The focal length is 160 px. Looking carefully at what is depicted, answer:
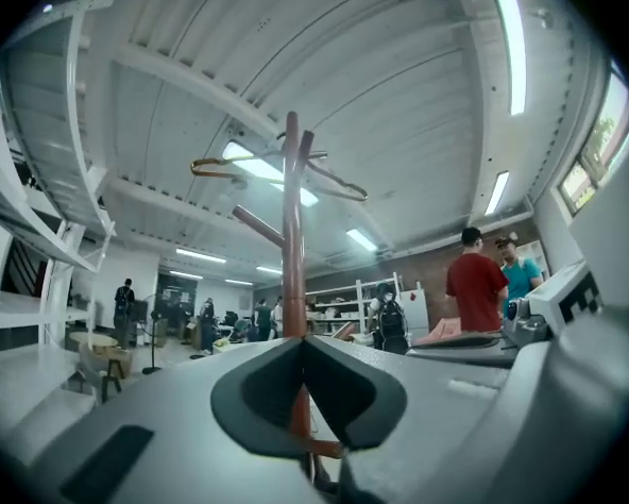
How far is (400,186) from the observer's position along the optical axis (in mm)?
2117

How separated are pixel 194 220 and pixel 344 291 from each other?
157.50 inches

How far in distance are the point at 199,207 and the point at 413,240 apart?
4786mm

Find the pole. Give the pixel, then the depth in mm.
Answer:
(292, 248), 212 mm

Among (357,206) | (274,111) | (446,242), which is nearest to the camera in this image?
(274,111)

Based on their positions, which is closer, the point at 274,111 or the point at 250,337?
the point at 274,111

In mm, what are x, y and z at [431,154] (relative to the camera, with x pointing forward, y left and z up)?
(1549, -1438, 1178)

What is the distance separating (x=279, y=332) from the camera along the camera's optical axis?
3.671 meters

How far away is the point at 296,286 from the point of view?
0.196 meters

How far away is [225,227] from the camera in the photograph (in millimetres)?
2594

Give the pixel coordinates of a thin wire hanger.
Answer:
[326,173]

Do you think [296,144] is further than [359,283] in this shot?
No

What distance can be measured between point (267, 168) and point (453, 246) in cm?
439.3

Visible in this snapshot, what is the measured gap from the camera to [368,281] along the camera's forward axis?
4189 mm

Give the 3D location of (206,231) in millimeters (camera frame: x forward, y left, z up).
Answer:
(2919, 2239, 441)

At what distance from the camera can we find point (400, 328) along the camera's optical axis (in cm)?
178.5

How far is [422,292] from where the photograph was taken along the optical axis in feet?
10.250

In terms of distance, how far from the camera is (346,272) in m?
4.597

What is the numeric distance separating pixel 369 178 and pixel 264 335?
437.8cm
